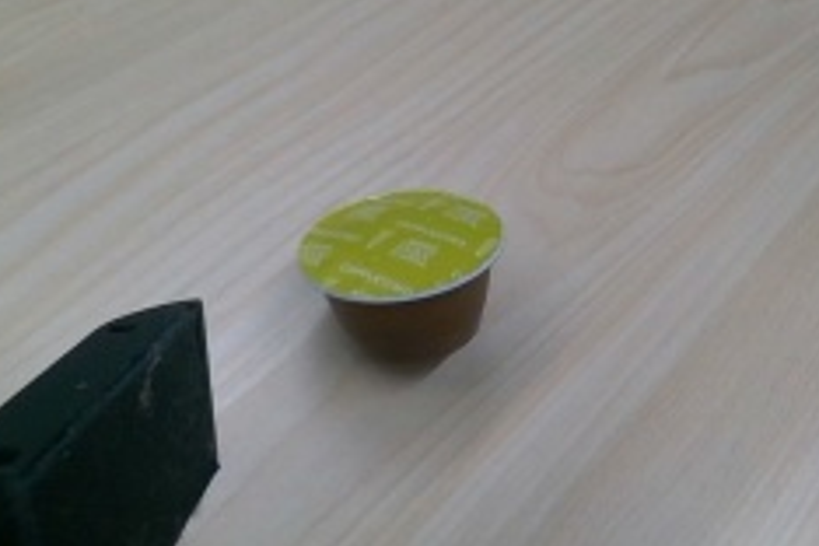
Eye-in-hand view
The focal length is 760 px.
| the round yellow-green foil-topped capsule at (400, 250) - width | 5.0 cm. |
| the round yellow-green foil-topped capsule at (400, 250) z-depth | 19.4 cm. |
